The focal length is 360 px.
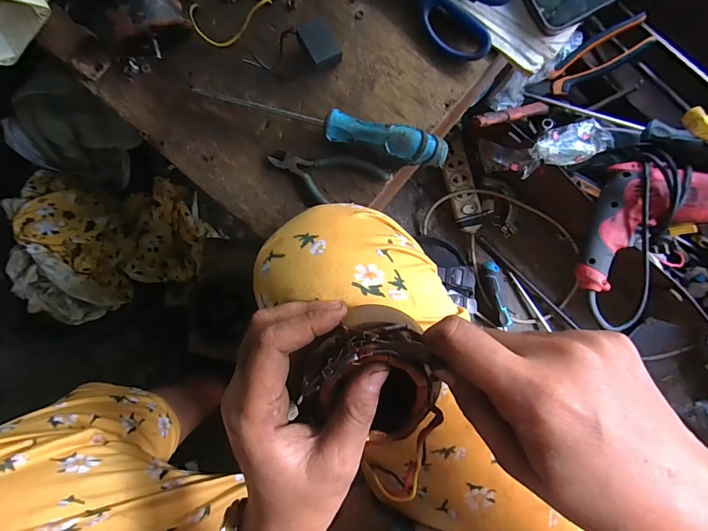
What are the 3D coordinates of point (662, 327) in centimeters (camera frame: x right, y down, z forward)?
(51.5, 10.2, 60.4)

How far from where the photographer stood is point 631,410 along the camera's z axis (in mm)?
150

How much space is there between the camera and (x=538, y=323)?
63.6cm

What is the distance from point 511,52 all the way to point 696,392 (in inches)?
25.81

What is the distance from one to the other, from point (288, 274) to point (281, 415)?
0.277ft

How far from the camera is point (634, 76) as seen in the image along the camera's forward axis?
1.735 feet

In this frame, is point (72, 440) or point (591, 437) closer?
point (591, 437)

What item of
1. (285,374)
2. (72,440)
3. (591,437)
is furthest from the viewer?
(72,440)

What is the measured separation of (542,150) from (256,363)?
0.49 meters

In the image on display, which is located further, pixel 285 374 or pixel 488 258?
pixel 488 258

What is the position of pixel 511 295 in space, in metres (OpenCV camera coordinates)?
(0.279, 0.052, 0.641)

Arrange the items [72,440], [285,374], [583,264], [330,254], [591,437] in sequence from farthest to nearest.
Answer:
[583,264]
[72,440]
[330,254]
[285,374]
[591,437]

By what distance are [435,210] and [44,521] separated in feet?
1.99

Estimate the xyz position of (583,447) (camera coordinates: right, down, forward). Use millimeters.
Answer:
(88, 70, 141)

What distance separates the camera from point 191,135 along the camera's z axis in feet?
1.20

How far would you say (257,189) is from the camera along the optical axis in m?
0.36

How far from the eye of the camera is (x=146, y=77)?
36.8 centimetres

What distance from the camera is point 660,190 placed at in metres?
0.45

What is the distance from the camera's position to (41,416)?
32.8cm

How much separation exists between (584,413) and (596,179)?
518 mm

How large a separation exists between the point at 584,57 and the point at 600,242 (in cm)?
28.4

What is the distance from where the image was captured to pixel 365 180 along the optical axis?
1.133 feet
